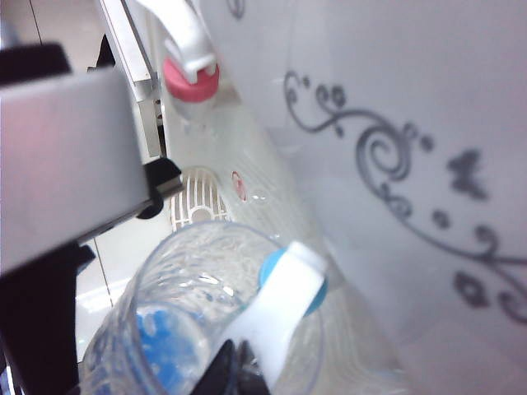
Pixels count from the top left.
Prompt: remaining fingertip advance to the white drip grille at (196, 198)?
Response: 24.3 centimetres along the approach axis.

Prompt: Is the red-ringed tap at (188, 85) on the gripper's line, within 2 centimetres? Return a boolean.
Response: False

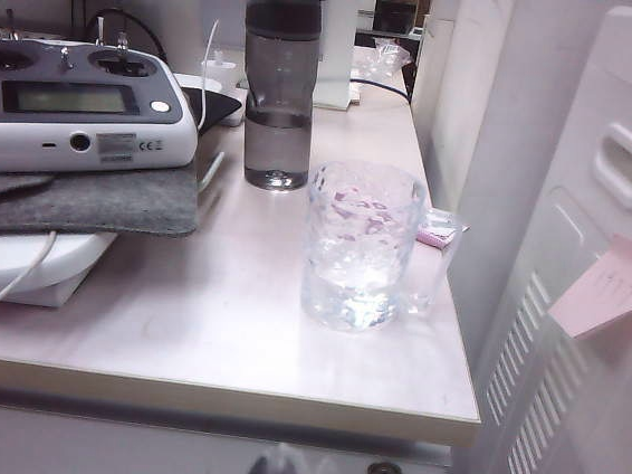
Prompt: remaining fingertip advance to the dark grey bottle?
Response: 44.5 centimetres along the approach axis.

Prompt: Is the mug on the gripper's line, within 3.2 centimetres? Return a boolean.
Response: False

